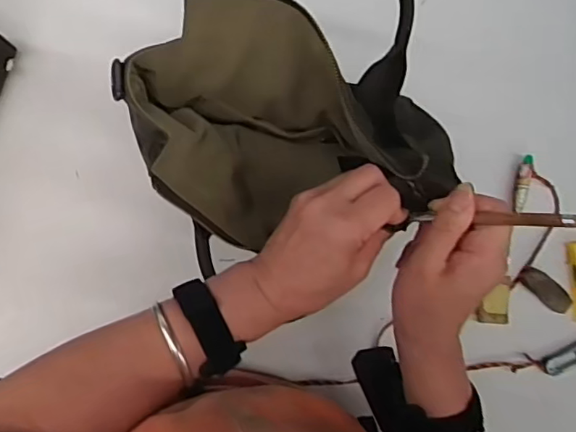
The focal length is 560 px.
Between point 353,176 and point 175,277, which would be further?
point 175,277

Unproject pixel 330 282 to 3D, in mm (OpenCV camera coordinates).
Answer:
(28, 44, 374)

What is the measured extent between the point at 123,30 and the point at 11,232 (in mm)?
224

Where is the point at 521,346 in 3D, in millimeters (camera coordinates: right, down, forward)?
(230, 129, 576)

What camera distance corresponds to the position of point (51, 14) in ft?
1.71

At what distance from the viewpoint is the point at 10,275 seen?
0.52 meters

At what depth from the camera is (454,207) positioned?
0.38 m

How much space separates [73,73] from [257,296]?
30.5cm

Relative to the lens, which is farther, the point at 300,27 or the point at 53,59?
the point at 53,59

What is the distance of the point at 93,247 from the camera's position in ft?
1.74

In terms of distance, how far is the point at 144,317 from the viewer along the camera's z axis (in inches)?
14.13

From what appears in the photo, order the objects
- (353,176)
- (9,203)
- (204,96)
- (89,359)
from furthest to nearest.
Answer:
(9,203), (204,96), (353,176), (89,359)

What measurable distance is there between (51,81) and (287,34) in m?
0.26

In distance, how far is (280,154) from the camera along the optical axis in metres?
0.47

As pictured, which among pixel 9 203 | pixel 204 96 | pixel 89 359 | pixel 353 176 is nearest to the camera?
pixel 89 359

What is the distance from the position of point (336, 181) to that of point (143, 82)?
0.523ft

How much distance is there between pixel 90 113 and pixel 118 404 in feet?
0.99

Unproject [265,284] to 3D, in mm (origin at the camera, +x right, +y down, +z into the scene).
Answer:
(-15, 46, 374)

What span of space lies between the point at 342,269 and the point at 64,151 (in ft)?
1.01

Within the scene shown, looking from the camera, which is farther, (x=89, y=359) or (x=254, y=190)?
(x=254, y=190)

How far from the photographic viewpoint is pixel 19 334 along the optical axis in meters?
0.52

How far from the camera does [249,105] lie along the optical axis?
0.44 metres

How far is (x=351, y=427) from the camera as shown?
0.43 meters
